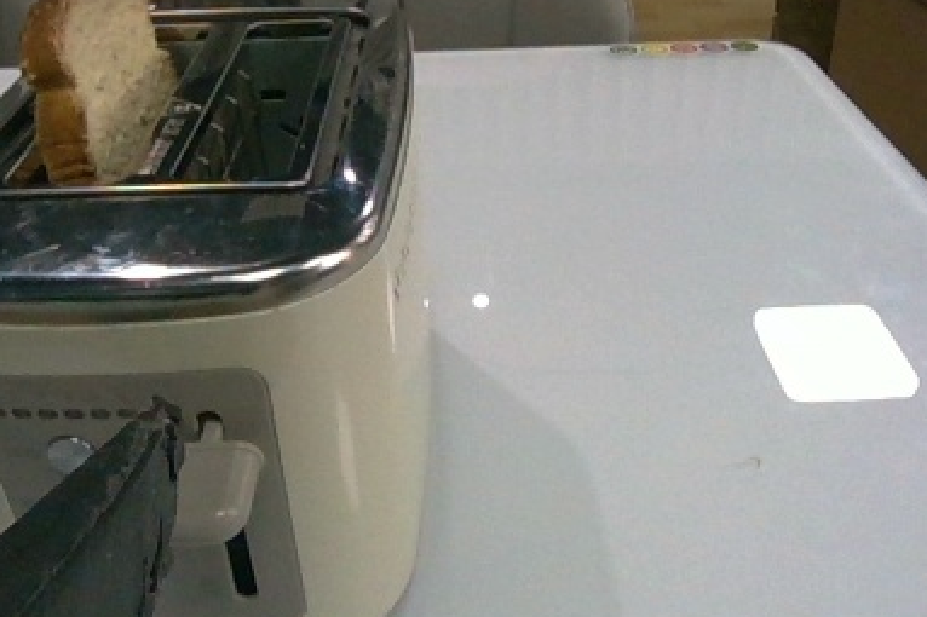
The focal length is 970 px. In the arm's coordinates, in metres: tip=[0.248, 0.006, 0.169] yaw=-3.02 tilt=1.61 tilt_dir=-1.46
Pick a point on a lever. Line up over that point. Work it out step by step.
Lever: pixel (216, 477)
Spot straight below the gripper: below the picture
Gap right in the picture ~ -0.076 m
Gap up in the picture ~ 0.115 m
Picture right, in the arm's axes = (cos(yaw), sin(yaw)) = (cos(-3.02), sin(-3.02)) = (-0.993, -0.121)
Picture up, in the arm's axes = (-sin(yaw), cos(yaw)) = (0.121, -0.993)
Move = gap right * picture right + gap up * picture up = -0.076 * (-0.993, -0.121) + 0.115 * (0.121, -0.993) = (0.089, -0.105) m
Target = tip + move = (0.248, 0.006) + (0.089, -0.105) = (0.337, -0.099) m
Length of the move = sqrt(0.089**2 + (-0.105)**2) = 0.138 m
Lined up already (within 0.02 m)? 0.138 >= 0.02, so no
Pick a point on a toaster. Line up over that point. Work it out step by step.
Toaster: pixel (165, 308)
Spot straight below the gripper: below the picture
Gap right in the picture ~ -0.086 m
Gap up in the picture ~ 0.130 m
Picture right, in the arm's axes = (cos(yaw), sin(yaw)) = (cos(-3.02), sin(-3.02)) = (-0.993, -0.121)
Picture up, in the arm's axes = (-sin(yaw), cos(yaw)) = (0.121, -0.993)
Move = gap right * picture right + gap up * picture up = -0.086 * (-0.993, -0.121) + 0.130 * (0.121, -0.993) = (0.101, -0.119) m
Target = tip + move = (0.248, 0.006) + (0.101, -0.119) = (0.349, -0.113) m
Length of the move = sqrt(0.101**2 + (-0.119)**2) = 0.156 m
Lined up already (within 0.02 m)? 0.156 >= 0.02, so no
